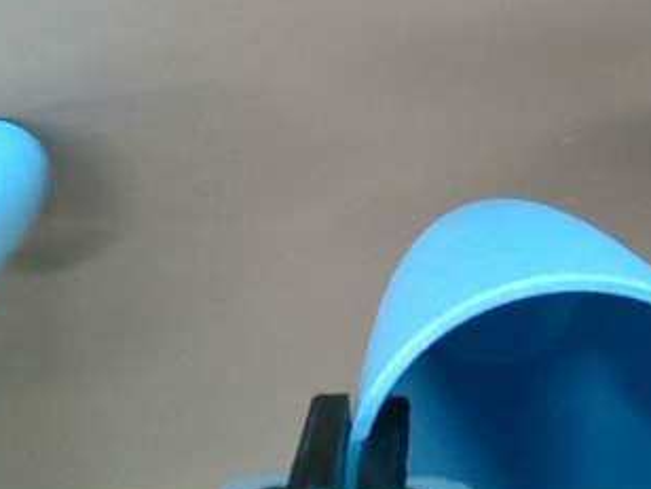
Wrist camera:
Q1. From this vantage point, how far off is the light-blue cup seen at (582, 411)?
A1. Around 224 mm

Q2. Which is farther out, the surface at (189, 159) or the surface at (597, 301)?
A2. The surface at (189, 159)

